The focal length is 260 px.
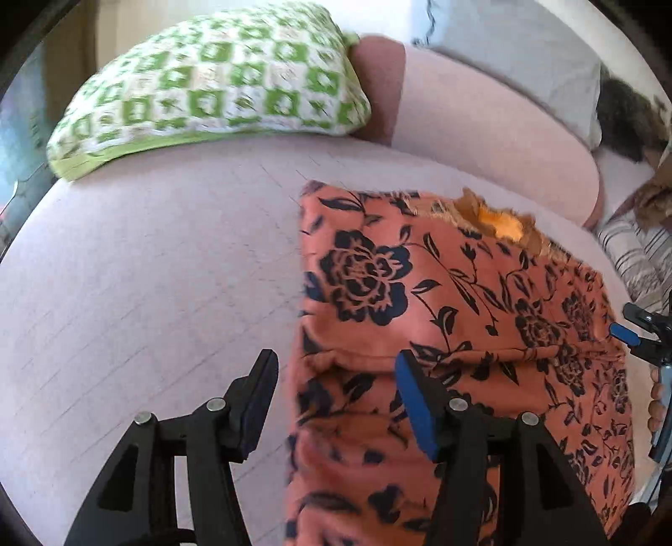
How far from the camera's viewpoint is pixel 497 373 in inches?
6.66

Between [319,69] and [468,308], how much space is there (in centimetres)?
32.7

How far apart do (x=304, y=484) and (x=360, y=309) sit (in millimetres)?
114

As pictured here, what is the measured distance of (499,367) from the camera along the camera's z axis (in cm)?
17.3

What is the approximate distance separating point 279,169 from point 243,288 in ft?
0.575

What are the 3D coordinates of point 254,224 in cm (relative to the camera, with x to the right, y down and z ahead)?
(-7.6, -6.0, 22.9)

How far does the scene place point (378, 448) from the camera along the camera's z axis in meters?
0.127

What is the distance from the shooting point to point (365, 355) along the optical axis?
0.502 feet

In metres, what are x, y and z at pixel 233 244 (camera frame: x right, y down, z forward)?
(-0.090, -0.040, 0.213)

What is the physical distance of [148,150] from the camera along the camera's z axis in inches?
10.93

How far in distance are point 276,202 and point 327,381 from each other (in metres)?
0.190

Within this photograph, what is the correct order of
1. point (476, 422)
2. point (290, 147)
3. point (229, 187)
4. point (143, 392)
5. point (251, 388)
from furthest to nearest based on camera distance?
1. point (290, 147)
2. point (229, 187)
3. point (143, 392)
4. point (251, 388)
5. point (476, 422)

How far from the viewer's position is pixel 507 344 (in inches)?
6.85

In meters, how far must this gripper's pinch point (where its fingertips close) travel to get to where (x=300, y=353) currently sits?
0.024

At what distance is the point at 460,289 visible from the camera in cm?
19.2

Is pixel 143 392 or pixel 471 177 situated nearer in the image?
pixel 143 392

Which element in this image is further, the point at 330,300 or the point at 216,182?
the point at 216,182

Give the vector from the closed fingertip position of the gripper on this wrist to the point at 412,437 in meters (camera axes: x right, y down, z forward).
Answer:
(0.046, 0.055, 0.004)

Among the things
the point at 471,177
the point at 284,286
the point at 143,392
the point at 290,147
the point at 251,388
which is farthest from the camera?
the point at 471,177

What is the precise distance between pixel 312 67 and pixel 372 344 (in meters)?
0.332

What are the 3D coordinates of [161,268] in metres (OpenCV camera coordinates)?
(-0.147, -0.018, 0.183)

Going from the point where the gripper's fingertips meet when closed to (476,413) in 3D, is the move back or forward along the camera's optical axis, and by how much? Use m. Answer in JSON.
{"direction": "back", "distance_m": 0.062}

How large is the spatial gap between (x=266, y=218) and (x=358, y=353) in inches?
6.20

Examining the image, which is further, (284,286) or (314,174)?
(314,174)

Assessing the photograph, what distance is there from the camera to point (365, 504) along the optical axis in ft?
0.344

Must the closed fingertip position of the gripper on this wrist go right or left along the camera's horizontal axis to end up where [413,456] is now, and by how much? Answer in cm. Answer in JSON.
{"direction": "right", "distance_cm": 4.7}

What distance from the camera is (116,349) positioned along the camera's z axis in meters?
0.134
